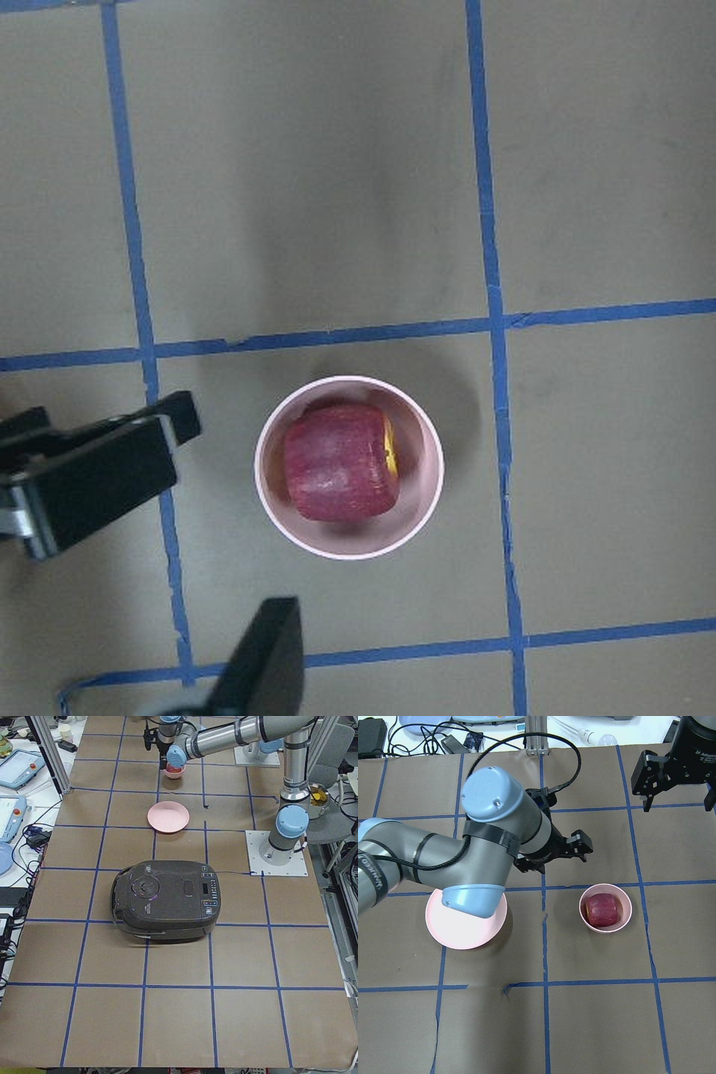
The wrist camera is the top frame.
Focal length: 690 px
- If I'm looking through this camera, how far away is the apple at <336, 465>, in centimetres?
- 42.2 centimetres
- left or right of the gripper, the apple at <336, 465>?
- left
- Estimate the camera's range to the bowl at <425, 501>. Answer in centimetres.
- 46.3 centimetres
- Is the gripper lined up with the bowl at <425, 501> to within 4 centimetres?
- no
